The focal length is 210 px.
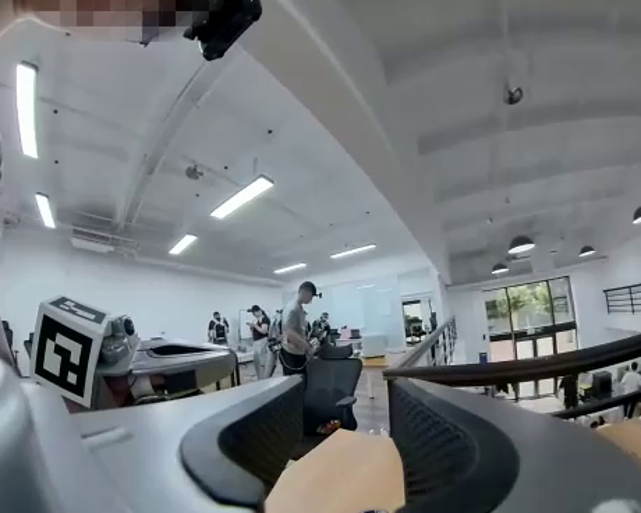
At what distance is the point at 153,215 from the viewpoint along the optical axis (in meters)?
4.264

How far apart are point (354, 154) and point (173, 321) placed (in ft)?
20.630

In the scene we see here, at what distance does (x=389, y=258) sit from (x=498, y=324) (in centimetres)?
466.5

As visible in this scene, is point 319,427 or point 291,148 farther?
point 291,148

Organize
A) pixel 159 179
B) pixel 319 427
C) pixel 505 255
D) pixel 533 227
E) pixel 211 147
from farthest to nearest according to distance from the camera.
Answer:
pixel 505 255
pixel 533 227
pixel 159 179
pixel 211 147
pixel 319 427

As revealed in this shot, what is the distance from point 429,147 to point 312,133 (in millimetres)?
1795

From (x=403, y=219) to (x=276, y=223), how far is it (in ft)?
12.484

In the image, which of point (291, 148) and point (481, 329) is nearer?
point (291, 148)

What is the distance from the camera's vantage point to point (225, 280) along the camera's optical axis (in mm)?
6622

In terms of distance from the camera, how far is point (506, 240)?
524.1 cm

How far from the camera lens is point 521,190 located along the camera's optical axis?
3362mm

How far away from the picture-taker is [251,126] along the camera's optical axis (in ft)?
8.538

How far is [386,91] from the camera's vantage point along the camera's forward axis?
2.148m

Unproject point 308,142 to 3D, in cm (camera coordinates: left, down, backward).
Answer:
(19.7, -166.1, -296.4)

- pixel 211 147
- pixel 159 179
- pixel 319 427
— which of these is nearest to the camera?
pixel 319 427

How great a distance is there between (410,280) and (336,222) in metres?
2.779

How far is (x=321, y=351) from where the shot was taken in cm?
189.2

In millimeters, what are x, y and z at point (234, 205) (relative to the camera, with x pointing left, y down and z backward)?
(1163, -698, -2810)

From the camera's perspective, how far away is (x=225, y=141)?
278.3 cm

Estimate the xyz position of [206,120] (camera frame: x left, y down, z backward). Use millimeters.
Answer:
(1484, -1764, -2402)

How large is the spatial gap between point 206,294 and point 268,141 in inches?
197.16

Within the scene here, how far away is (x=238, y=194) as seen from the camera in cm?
259.8
